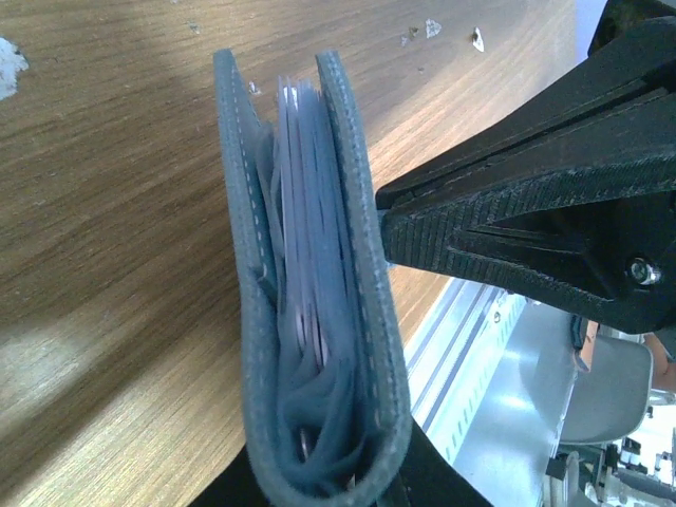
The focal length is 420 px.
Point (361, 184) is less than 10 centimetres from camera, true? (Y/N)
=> Y
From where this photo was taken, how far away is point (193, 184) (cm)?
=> Looks like 11.2 centimetres.
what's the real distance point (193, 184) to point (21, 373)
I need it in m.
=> Approximately 0.058 metres.
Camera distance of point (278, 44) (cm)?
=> About 13.1 centimetres from the camera.
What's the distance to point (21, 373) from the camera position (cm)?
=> 8.5 centimetres from the camera.
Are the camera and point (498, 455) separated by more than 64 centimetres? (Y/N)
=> N
